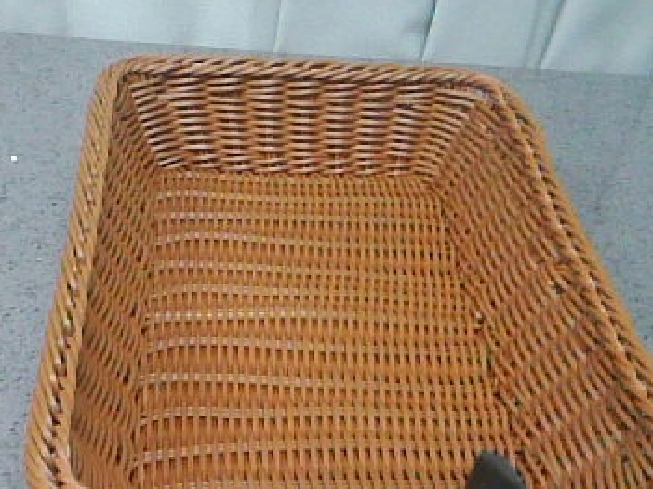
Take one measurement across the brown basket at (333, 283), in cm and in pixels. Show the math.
True size ≈ 23.9 cm
Edges: (53, 313), (626, 313)
Apparent size = 626 − 53 = 573 px
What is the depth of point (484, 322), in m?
0.455
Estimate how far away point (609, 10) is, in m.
0.687
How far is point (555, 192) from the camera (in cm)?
45.5
